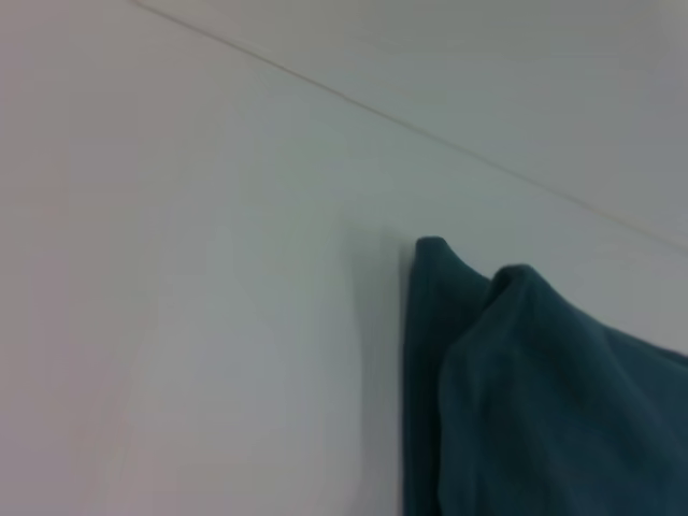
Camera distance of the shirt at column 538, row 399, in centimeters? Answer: about 26.2 centimeters
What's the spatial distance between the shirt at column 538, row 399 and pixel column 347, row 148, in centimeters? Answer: about 14.6 centimeters
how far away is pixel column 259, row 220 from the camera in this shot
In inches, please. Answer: about 10.5 inches
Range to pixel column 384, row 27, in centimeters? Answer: about 40.7 centimeters
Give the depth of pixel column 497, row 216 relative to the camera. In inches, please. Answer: about 13.7 inches
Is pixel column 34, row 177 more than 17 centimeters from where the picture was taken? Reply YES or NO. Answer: YES
